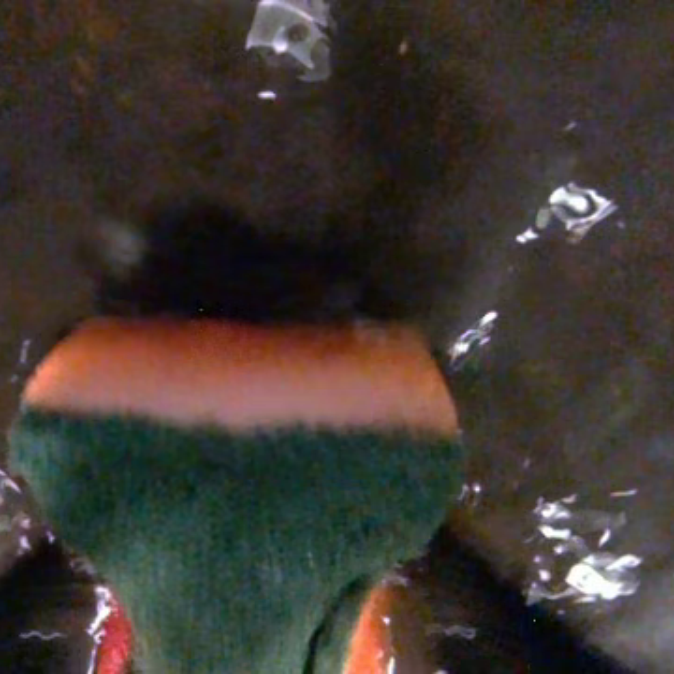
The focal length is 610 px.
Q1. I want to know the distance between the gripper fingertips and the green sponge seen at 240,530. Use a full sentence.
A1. Right now, the green sponge seen at 240,530 is 26 mm from the gripper tips.

